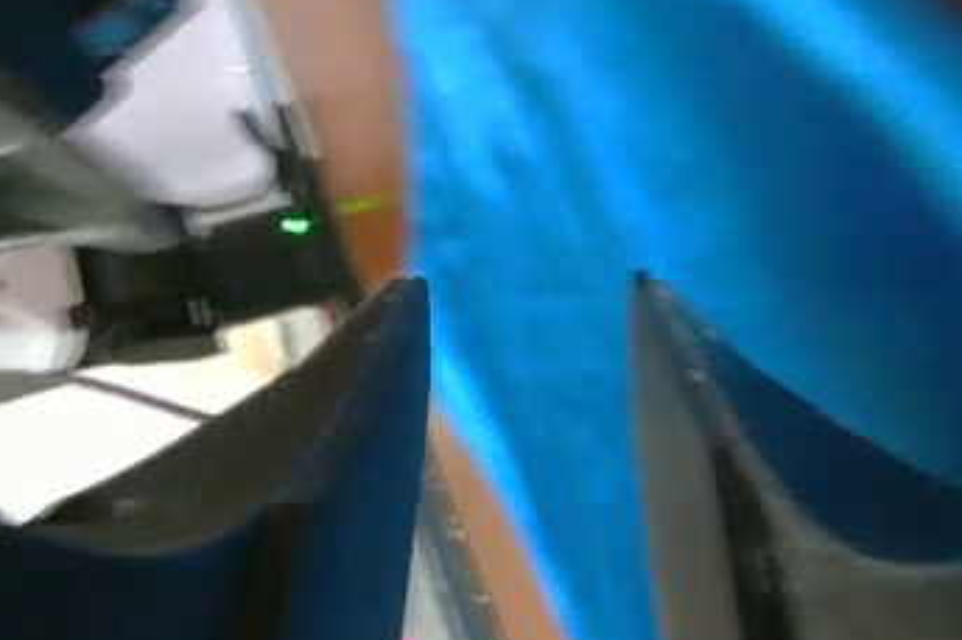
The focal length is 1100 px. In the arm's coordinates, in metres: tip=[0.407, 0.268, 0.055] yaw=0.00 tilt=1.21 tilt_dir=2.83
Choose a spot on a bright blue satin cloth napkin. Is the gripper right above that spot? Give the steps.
Bright blue satin cloth napkin: pixel (672, 76)
Where the gripper would land: (739, 239)
Offset right in the picture ≈ -0.021 m
Offset up in the picture ≈ 0.016 m
Picture right, in the arm's axes = (cos(yaw), sin(yaw)) = (cos(0.00), sin(0.00)) = (1.000, 0.000)
Picture up, in the arm's axes = (-sin(yaw), cos(yaw)) = (0.000, 1.000)
Move = offset right × picture right + offset up × picture up = -0.021 × (1.000, 0.000) + 0.016 × (0.000, 1.000) = (-0.021, 0.016) m
New position = tip + move = (0.407, 0.268) + (-0.021, 0.016) = (0.386, 0.284) m
Distance to move = √((-0.021)² + 0.016²) = 0.026 m
Lined up (within 0.02 m)? 0.026 ≥ 0.02, so no
